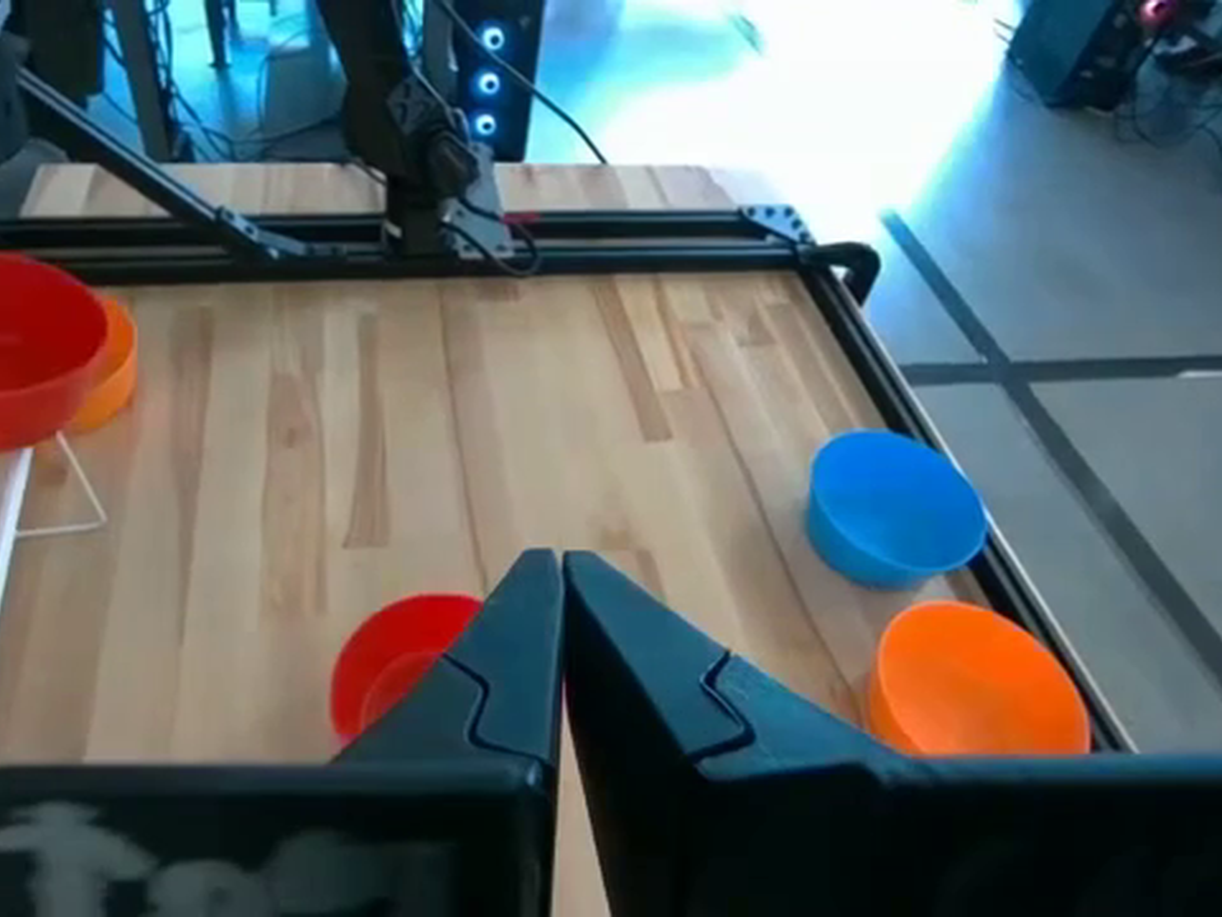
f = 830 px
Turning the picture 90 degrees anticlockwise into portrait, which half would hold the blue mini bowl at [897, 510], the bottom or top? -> Top.
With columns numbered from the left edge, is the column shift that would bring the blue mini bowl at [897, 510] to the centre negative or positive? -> Negative.
